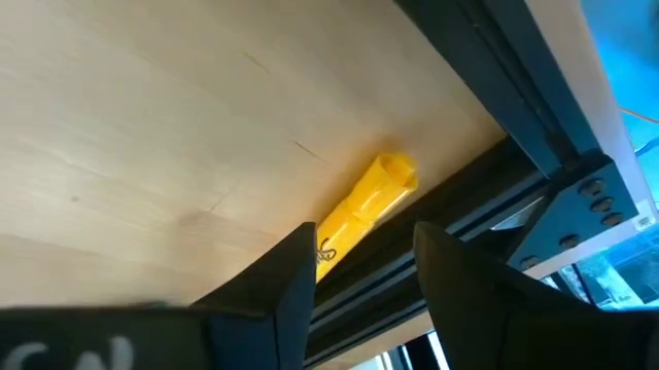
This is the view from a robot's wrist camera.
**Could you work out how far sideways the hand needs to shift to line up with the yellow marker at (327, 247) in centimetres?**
My estimate is 1.1 cm to the left.

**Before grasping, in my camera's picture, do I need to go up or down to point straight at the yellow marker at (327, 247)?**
Head down to aim at the yellow marker at (327, 247).

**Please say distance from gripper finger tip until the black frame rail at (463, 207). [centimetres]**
Close to 5.3 cm.

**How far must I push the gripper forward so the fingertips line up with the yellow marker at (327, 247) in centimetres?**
2.3 cm.

